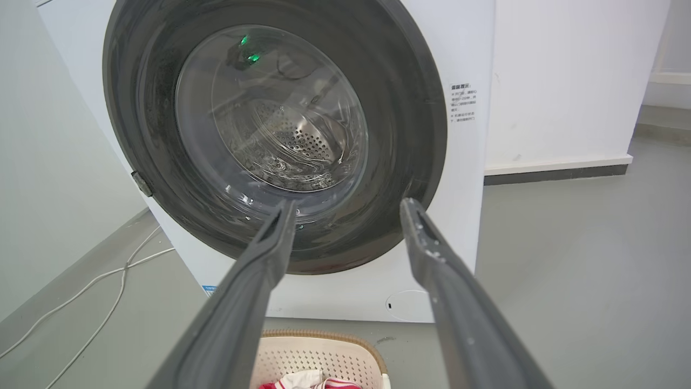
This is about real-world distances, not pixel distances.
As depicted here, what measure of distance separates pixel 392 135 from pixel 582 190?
36.92 inches

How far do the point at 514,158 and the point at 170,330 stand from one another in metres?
1.239

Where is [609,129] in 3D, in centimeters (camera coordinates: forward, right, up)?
(83.4, 87.2, 20.3)

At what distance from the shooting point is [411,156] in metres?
0.348

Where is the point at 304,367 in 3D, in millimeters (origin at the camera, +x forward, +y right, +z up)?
(528, -79, -354)

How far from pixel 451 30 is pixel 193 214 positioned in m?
0.484

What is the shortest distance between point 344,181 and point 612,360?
0.618 metres

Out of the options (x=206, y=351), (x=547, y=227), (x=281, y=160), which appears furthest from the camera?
(x=547, y=227)

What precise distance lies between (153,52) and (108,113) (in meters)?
0.133

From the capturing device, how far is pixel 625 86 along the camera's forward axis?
75.5 cm

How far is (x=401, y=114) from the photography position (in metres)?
0.325

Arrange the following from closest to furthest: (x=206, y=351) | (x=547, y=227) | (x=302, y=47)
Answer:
(x=206, y=351), (x=302, y=47), (x=547, y=227)

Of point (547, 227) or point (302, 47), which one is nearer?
point (302, 47)

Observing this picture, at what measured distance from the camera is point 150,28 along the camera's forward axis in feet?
1.073

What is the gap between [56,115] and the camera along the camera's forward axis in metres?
0.931

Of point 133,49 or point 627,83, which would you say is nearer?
point 133,49

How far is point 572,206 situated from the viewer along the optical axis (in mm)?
841

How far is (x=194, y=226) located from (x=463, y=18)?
521 mm

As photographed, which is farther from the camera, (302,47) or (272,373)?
(272,373)

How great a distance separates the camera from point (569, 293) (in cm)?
60.8

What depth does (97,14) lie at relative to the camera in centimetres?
34.4

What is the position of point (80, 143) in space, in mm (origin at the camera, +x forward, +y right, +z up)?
(1011, -1043, 189)

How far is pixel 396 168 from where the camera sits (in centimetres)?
36.8
